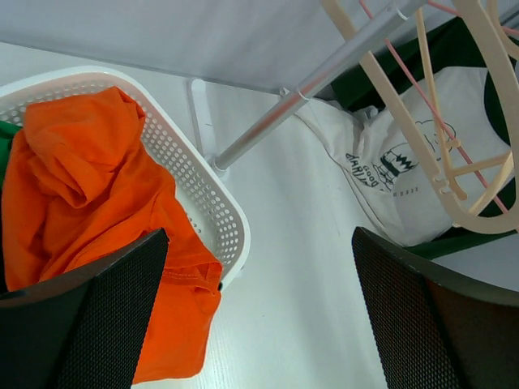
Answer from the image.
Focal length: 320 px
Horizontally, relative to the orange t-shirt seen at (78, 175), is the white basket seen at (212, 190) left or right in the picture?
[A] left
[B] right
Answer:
[B]
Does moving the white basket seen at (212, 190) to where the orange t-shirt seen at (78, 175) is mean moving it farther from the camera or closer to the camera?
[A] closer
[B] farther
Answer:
[A]
